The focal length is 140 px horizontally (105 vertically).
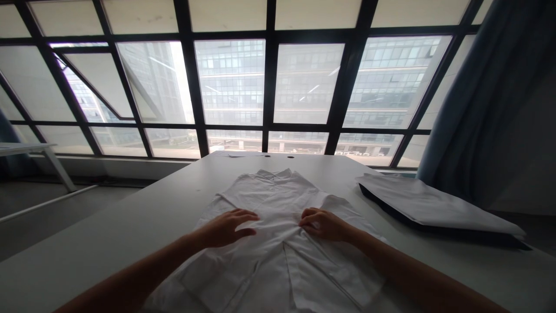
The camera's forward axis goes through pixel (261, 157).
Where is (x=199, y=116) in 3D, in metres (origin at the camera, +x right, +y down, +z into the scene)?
(-0.767, -0.680, 1.727)

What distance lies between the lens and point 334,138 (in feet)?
5.667

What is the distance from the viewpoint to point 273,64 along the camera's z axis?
1.397 m

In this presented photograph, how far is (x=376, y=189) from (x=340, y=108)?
1.399 metres

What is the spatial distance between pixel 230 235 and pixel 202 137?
6.031ft

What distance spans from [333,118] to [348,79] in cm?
52.2

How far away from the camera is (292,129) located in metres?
1.743

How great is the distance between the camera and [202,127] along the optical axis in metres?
1.802

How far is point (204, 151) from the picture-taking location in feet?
6.536

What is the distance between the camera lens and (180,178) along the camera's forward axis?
2.482 feet

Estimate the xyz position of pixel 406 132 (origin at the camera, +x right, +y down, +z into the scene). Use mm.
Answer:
(1833, -434, 1755)

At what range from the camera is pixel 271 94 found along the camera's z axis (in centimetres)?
150.3

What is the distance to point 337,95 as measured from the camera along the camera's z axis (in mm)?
1488

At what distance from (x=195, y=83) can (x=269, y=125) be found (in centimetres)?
102.5

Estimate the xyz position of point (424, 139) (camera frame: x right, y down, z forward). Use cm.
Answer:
(285.9, -43.8, 244.3)

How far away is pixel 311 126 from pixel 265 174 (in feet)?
4.357

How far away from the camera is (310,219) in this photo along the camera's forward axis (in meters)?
0.368
